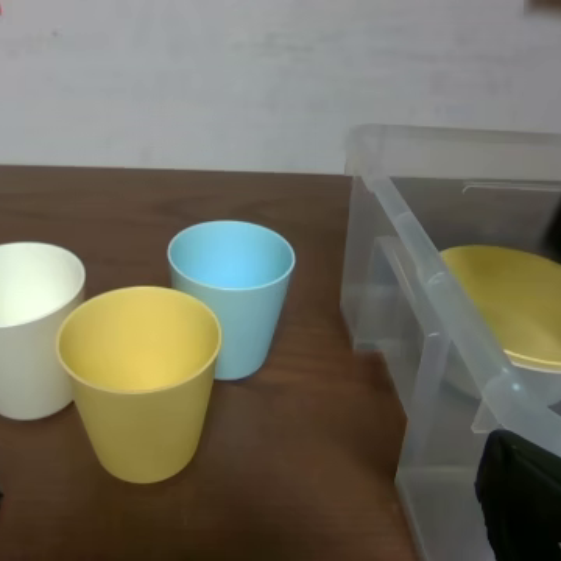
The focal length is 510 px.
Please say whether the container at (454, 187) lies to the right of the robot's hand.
yes
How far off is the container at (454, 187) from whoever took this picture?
14.2 inches
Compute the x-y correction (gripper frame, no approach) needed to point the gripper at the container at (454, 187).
right by 6.4 inches, then down by 1.0 inches
